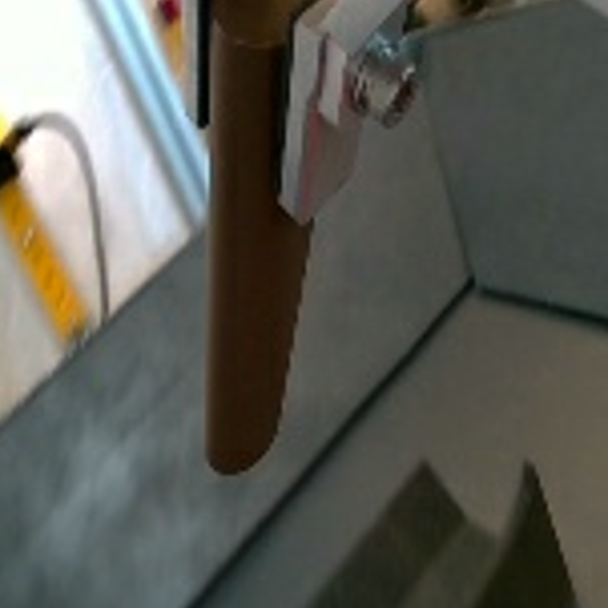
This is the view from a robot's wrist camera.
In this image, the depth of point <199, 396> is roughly 56.8 cm.
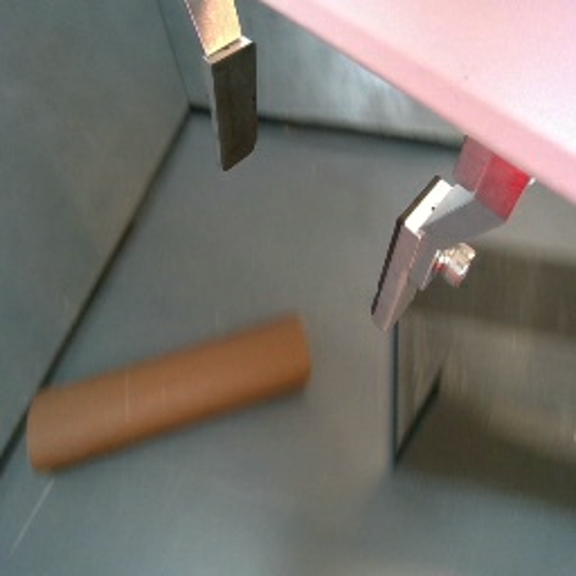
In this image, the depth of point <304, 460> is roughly 19.3 cm.
